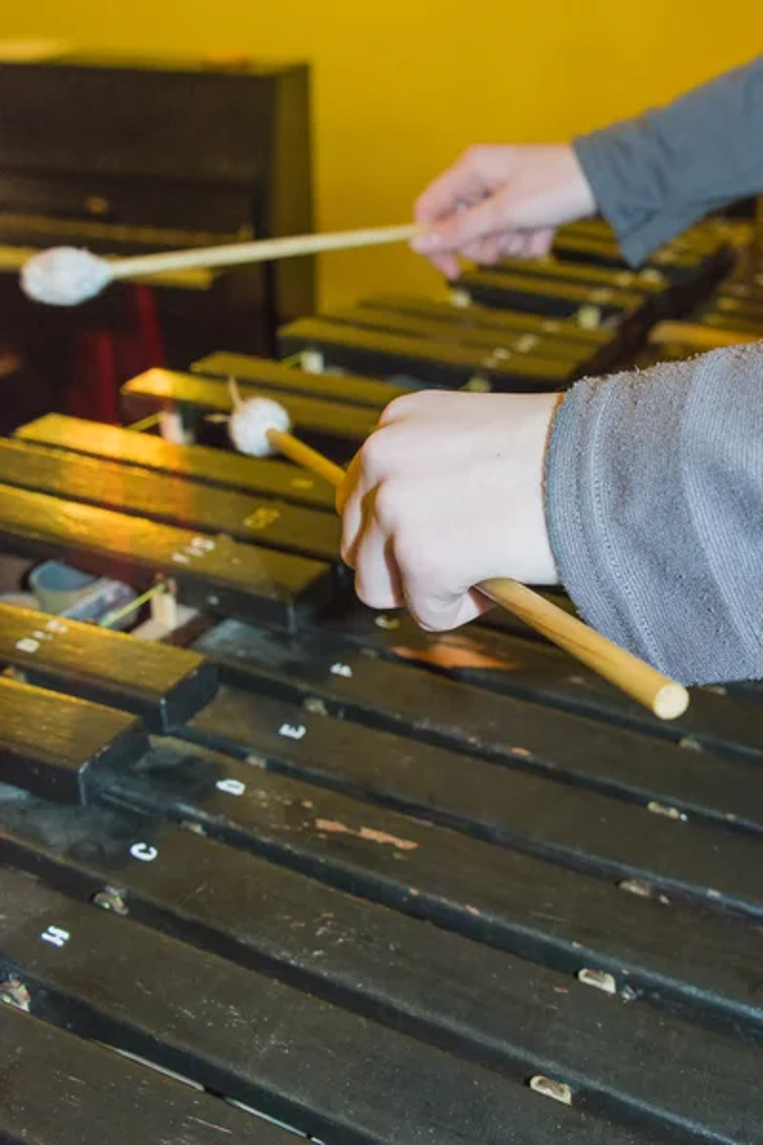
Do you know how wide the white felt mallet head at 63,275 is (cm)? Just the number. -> 3.5
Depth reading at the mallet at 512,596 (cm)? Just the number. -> 83.6
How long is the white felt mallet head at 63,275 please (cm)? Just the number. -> 5.3
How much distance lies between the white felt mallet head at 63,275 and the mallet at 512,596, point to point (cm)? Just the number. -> 48.4
